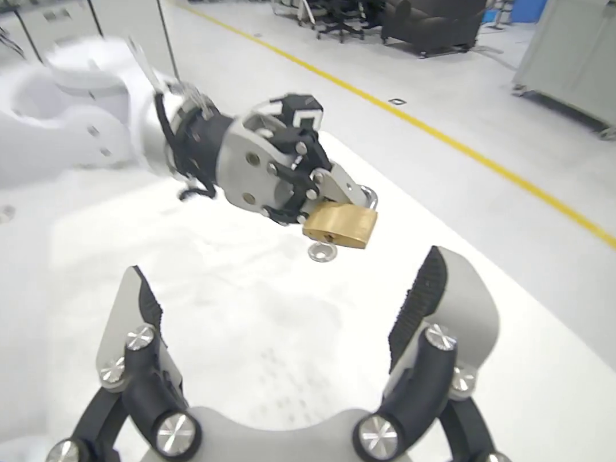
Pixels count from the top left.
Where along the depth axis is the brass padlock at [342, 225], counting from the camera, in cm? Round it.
19 cm
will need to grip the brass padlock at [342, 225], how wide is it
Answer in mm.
30 mm
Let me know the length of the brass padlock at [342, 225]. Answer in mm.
46 mm
